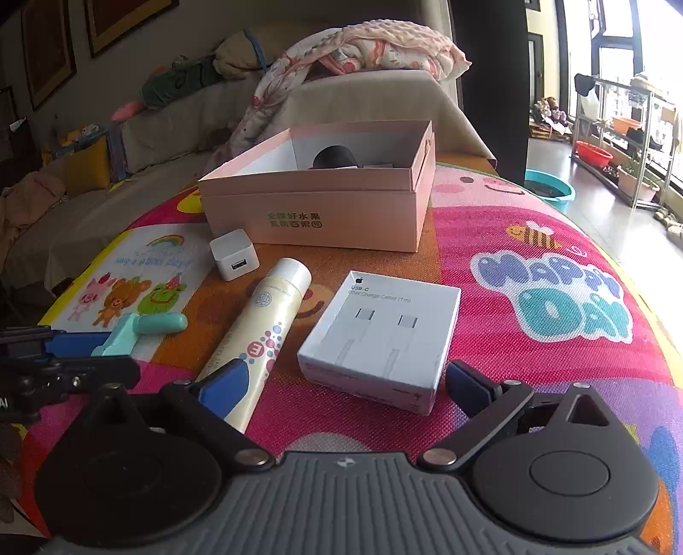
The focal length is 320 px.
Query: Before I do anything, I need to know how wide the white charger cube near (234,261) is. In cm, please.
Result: 3.3 cm or so.
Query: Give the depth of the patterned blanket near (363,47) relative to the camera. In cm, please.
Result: Roughly 42.7 cm.
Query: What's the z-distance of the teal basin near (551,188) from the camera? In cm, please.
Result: I'd say 127.5 cm.
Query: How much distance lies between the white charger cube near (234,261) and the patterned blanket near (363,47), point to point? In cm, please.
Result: It comes to 44.6 cm.
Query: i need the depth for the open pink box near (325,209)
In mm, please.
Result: The depth is 240 mm.
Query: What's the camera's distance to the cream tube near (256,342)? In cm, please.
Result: Somewhere near 16.7 cm.
